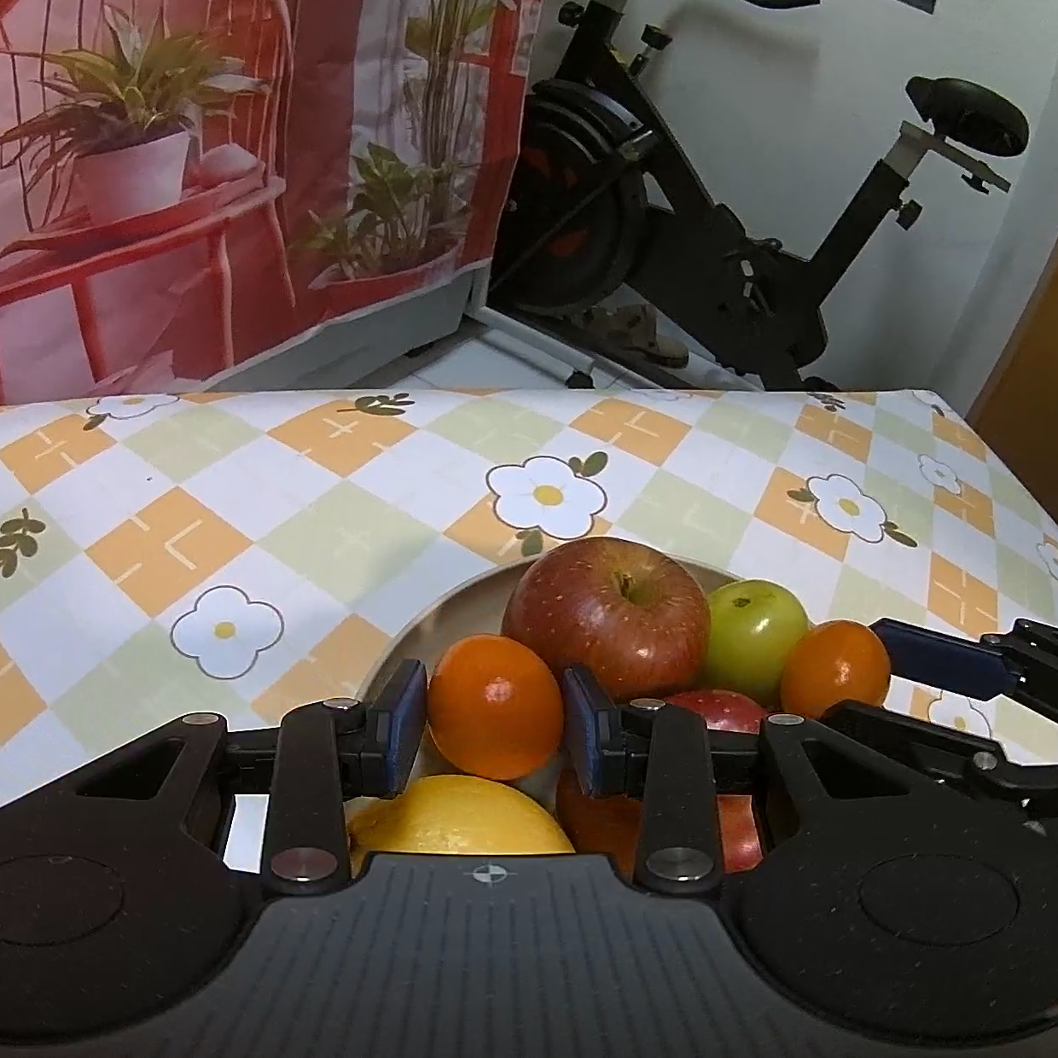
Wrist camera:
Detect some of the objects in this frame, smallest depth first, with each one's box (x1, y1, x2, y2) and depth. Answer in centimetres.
yellow lemon: [348, 775, 573, 869], 13.1 cm
red apple: [666, 688, 768, 733], 15.3 cm
red apple: [502, 537, 710, 700], 17.7 cm
green apple: [704, 579, 811, 707], 20.0 cm
beige plate: [358, 558, 739, 810], 21.8 cm

